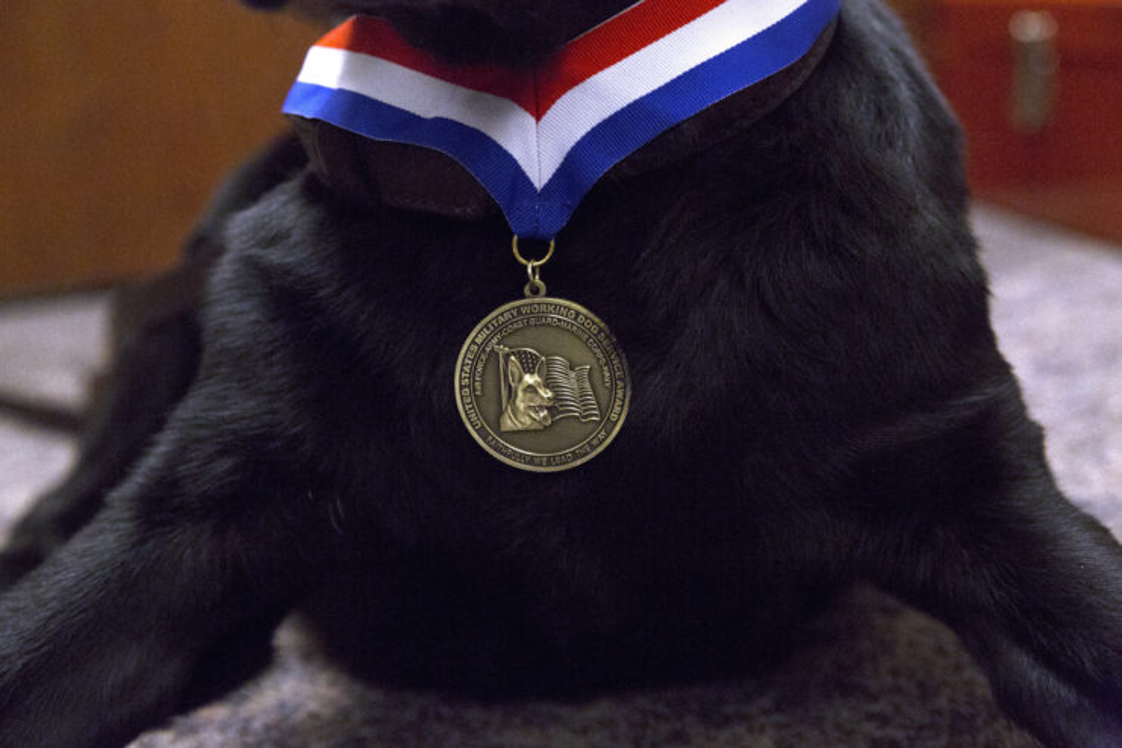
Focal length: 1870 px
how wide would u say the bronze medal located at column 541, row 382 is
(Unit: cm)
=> 4.9 cm
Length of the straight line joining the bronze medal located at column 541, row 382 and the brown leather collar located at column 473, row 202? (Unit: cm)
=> 5.7 cm
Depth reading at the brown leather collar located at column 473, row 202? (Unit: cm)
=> 54.1 cm
